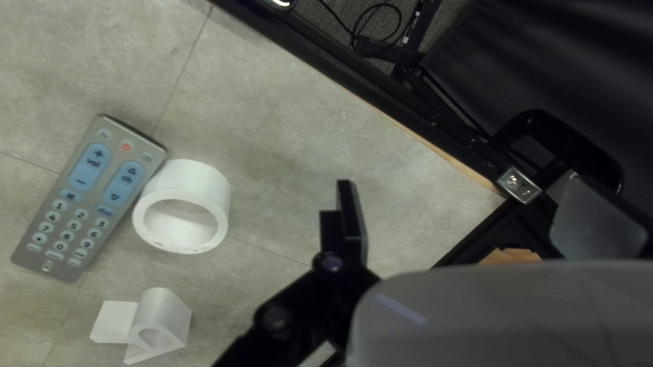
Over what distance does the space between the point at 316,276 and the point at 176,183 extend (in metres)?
0.182

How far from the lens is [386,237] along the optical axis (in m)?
0.352

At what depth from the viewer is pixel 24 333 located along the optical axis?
0.372 m

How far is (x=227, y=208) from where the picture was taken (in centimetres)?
27.2

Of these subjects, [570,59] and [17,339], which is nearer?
[17,339]

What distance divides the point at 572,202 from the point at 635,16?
2.270 feet

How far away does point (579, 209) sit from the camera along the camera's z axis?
138 millimetres

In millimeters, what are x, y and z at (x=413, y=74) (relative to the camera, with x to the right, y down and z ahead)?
(274, -340, 1122)

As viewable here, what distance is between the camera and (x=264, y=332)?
9.2 centimetres

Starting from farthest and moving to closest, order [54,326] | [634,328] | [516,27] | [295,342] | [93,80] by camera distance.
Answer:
[516,27], [54,326], [93,80], [295,342], [634,328]

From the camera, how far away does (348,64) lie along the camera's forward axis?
0.254 metres

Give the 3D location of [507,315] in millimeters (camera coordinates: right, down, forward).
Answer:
(35, 25, 71)

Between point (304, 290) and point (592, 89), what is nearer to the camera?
point (304, 290)

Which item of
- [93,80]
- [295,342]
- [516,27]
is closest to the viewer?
[295,342]

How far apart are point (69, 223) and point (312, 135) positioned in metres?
0.189

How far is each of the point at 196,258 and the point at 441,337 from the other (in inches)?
12.07

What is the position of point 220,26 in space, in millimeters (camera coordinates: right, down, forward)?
(-64, -98, 225)

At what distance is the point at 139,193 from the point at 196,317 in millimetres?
176

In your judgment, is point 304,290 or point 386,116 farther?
point 386,116

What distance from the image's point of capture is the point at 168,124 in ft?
0.845

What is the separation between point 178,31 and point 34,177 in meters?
0.159

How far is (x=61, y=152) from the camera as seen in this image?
260 mm

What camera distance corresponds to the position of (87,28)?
21.6cm
